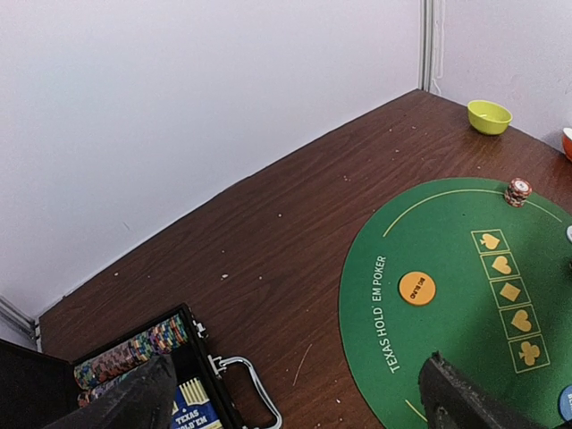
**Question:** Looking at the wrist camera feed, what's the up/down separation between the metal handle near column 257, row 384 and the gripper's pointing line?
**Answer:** down 21.0 centimeters

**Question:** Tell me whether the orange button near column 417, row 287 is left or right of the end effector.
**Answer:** right

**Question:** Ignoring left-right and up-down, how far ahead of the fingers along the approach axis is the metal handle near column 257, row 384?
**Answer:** 13.7 centimeters

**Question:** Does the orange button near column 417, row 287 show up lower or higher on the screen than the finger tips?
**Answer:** higher

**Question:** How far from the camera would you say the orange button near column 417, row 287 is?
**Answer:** 36.3 centimeters

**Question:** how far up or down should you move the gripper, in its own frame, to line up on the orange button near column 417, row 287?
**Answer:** down 14.3 centimeters

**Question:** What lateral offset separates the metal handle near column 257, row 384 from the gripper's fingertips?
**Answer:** left 4.5 centimeters

